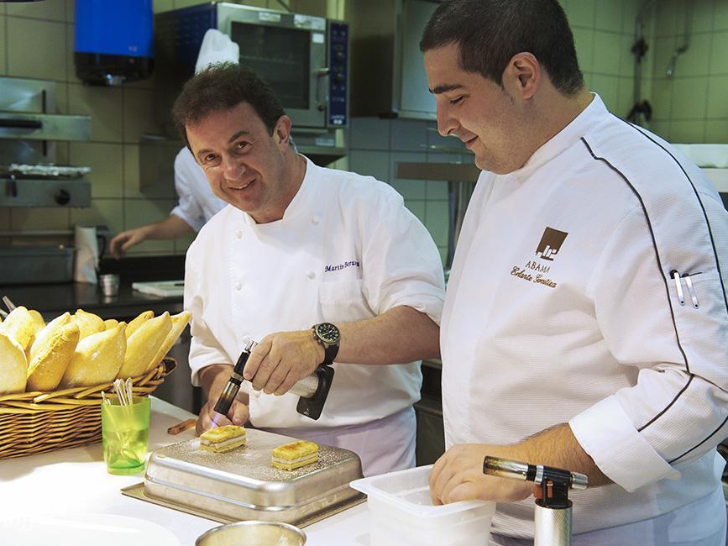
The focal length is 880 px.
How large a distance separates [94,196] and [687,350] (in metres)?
3.22

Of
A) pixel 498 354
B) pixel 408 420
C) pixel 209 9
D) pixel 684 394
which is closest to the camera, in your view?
pixel 684 394

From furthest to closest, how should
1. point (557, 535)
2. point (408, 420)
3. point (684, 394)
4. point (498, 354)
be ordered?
point (408, 420)
point (498, 354)
point (684, 394)
point (557, 535)

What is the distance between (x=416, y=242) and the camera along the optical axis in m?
1.92

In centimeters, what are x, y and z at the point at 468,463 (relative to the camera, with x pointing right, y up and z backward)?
(14, -26, -118)

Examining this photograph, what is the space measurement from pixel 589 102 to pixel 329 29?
2.65 metres

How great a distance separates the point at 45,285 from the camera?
3.62m

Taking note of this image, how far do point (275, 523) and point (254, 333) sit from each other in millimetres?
889

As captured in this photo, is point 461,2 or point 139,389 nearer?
point 461,2

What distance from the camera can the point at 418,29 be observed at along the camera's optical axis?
4238 millimetres

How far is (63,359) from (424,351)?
715mm

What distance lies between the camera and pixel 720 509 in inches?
57.1

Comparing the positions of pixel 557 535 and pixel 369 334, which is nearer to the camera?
pixel 557 535

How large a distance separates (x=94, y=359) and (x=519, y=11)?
0.96 metres

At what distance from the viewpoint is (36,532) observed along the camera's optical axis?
125 centimetres

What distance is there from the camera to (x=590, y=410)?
48.0 inches

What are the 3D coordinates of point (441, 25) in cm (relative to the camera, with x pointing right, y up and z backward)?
(12, 38, -136)

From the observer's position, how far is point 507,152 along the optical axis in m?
1.41

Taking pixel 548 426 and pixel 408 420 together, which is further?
pixel 408 420

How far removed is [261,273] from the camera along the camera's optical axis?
1958 mm

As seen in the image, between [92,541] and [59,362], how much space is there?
0.46 m

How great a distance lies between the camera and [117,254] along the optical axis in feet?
12.3

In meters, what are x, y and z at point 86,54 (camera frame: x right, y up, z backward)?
(-1.13, 0.89, -3.59)
